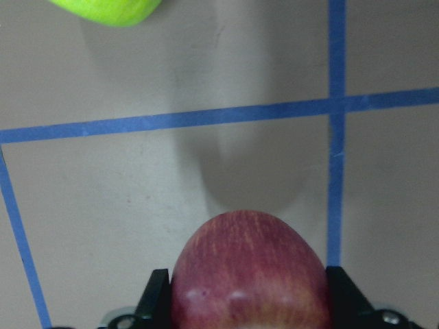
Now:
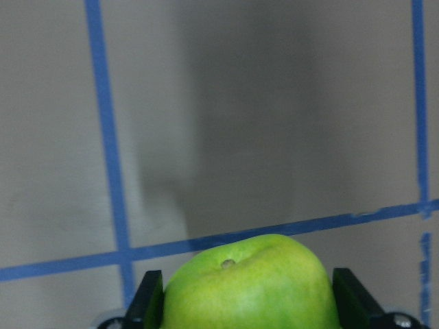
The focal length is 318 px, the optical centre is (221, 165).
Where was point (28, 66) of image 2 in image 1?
out of view
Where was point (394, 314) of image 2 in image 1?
on the gripper
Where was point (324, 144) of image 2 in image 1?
out of view
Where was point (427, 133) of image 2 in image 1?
out of view
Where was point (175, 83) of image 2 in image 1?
out of view
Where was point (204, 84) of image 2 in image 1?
out of view
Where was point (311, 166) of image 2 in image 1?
out of view
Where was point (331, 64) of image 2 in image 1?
out of view
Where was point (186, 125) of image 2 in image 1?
out of view
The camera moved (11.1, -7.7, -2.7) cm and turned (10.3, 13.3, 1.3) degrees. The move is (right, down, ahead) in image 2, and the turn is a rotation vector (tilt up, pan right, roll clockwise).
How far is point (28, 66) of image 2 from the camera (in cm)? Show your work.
Same point in image 1: out of view, so can't triangulate
Estimated depth ≈ 21.0 cm
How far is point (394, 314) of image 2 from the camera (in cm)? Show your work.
Same point in image 1: it moves with the camera, so can't triangulate
Estimated depth ≈ 10.7 cm
